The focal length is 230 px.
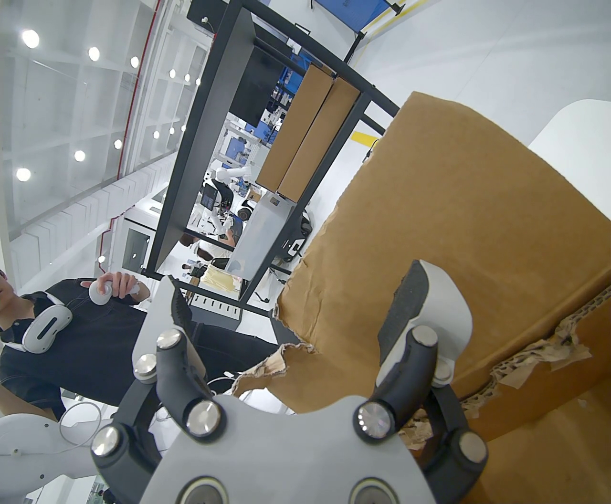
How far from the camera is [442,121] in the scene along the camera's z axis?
0.326 feet

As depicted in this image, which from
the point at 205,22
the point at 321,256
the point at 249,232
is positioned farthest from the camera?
the point at 205,22

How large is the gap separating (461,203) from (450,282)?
43mm

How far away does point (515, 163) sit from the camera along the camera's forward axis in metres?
0.092

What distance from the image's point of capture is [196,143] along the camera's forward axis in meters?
0.571

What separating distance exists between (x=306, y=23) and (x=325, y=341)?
12.652ft

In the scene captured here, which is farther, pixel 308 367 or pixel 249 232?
pixel 249 232

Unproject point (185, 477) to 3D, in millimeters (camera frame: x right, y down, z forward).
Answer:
(-23, 46, 44)

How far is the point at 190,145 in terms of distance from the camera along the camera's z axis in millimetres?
546

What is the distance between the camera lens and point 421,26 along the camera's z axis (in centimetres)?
181.7

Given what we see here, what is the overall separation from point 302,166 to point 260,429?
1.904ft

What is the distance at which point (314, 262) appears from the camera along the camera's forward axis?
0.499 ft

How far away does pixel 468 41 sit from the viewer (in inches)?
51.31

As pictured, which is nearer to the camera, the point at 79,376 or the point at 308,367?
the point at 308,367

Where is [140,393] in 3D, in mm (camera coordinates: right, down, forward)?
(-50, 45, 71)

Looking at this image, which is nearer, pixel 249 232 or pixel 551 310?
pixel 551 310

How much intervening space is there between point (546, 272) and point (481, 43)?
1905mm

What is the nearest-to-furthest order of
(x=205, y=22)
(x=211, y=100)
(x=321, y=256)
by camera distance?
1. (x=321, y=256)
2. (x=211, y=100)
3. (x=205, y=22)

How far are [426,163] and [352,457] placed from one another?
113mm

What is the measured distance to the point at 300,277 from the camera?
0.160 metres

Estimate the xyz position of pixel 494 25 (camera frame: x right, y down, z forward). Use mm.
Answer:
(1125, -1316, 1163)

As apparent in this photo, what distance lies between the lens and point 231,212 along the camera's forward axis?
2.033 meters

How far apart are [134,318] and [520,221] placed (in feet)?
3.115
